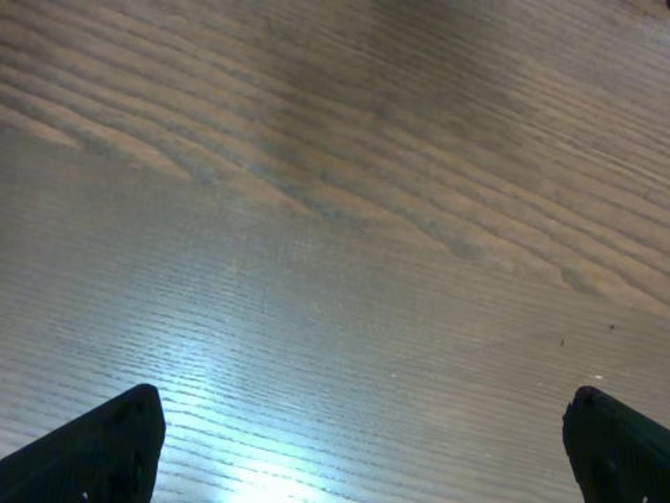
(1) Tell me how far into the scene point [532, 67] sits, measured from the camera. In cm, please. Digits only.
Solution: 28.3
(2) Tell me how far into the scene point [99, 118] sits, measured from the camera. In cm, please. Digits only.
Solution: 25.8
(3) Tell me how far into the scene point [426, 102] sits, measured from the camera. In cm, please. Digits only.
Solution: 27.7
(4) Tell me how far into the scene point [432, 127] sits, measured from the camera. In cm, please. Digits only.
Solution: 27.8
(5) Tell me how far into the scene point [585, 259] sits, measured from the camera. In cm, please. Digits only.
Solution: 29.4
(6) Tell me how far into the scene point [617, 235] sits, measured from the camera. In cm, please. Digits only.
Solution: 29.5
